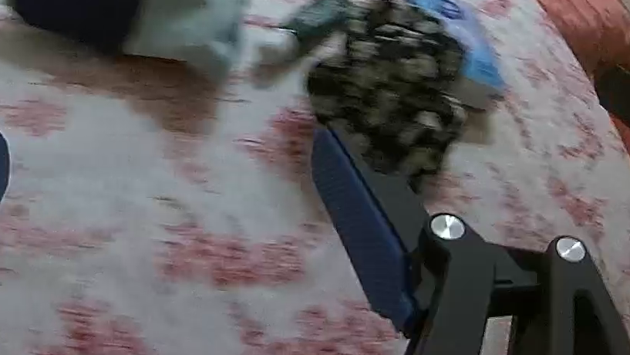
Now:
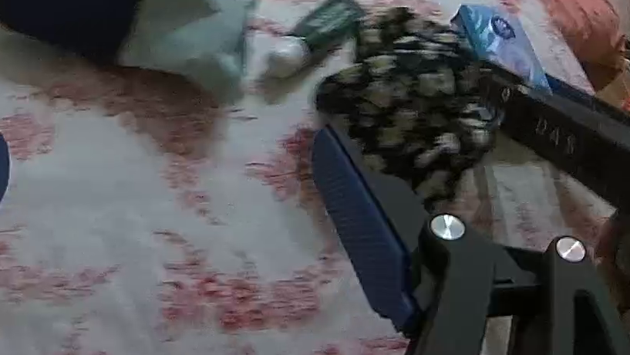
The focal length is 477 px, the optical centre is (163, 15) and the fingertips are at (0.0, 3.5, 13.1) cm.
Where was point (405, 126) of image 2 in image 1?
[389, 107]
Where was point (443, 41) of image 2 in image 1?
[423, 30]
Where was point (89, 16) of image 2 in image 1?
[98, 13]
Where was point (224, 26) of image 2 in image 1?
[219, 19]
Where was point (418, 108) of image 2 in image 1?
[400, 90]
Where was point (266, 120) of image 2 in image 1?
[258, 103]
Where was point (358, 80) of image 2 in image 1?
[344, 65]
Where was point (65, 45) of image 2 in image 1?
[79, 38]
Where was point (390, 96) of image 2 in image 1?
[374, 79]
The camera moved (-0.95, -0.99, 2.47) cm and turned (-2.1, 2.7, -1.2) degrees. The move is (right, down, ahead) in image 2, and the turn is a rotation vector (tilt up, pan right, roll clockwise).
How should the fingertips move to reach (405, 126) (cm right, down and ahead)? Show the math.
Same point in image 1: (389, 107)
Lens distortion: too large to triangulate
Depth by eye ≈ 15.0 cm
Right of the camera ≈ 8.6 cm
Down from the camera ≈ 3.9 cm
Offset = (right, down, depth) − fingertips = (8.6, 3.9, 15.0) − (0.0, 3.5, 13.1) = (8.6, 0.4, 1.9) cm
Between the fingers? no
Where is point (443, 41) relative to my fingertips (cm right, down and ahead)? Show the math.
Same point in image 1: (423, 30)
Lens distortion: too large to triangulate
Depth by eye ≈ 16.3 cm
Right of the camera ≈ 10.9 cm
Down from the camera ≈ 1.0 cm
Offset = (right, down, depth) − fingertips = (10.9, 1.0, 16.3) − (0.0, 3.5, 13.1) = (10.9, -2.5, 3.2) cm
Between the fingers? no
